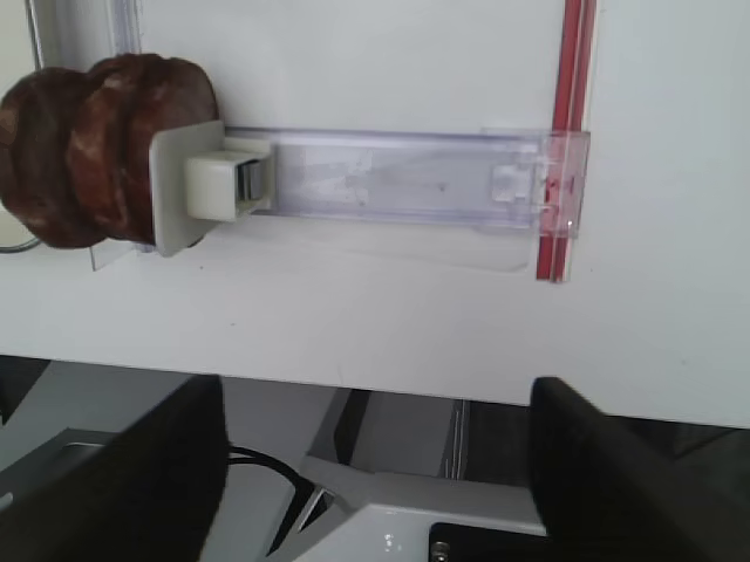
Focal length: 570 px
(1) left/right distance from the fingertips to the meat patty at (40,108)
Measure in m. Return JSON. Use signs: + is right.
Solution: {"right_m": -0.099}
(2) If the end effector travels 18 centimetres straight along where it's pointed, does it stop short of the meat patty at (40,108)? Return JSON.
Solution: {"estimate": false}
